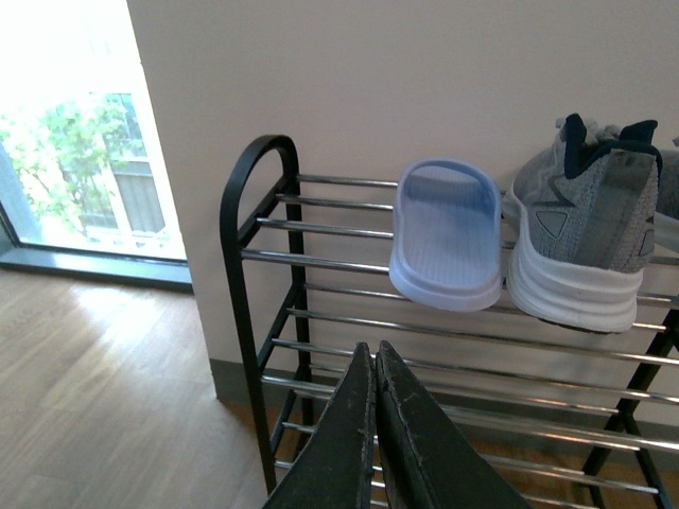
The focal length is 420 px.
The width across the pale blue slide @ column 444, row 264 works out to nine centimetres.
Of the sneaker @ column 578, row 206 and the pale blue slide @ column 444, row 264, the camera is closer to the sneaker.
